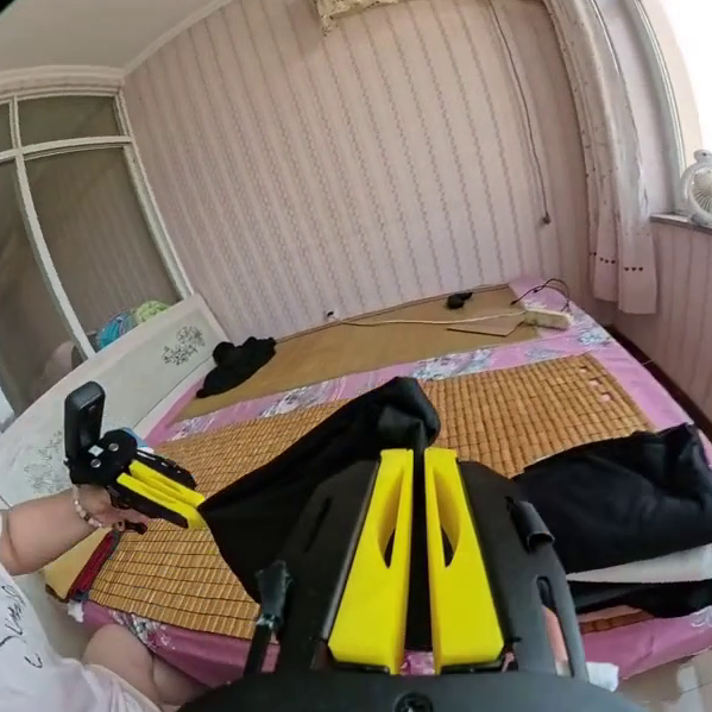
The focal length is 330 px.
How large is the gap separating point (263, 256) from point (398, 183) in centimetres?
93.2

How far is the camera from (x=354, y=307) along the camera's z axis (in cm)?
220.5

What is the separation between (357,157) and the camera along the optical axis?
187.5cm

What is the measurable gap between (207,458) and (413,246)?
1615mm

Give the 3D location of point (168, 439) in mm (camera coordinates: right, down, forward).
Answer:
(-960, 358, 1533)

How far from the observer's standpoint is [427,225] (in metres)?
1.98

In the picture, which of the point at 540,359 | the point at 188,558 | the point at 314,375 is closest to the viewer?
the point at 188,558

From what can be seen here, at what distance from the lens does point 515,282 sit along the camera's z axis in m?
1.93

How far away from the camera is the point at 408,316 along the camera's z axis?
6.205 ft

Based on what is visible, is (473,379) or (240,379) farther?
(240,379)

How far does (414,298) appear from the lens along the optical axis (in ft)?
7.02

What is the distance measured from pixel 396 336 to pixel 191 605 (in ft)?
4.54

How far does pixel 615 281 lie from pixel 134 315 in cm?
303.8

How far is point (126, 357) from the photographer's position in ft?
5.42

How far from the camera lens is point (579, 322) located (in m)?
1.19

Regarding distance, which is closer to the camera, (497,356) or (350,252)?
(497,356)

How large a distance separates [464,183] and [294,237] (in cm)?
106.0

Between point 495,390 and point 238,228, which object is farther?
point 238,228

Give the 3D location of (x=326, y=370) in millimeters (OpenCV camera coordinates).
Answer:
(-137, 62, 1554)

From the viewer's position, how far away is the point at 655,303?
62.72 inches

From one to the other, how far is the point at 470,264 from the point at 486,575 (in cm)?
216.7

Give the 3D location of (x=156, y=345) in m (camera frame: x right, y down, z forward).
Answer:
(-1.186, -0.123, 1.859)

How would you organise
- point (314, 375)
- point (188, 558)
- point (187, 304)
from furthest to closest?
point (187, 304), point (314, 375), point (188, 558)
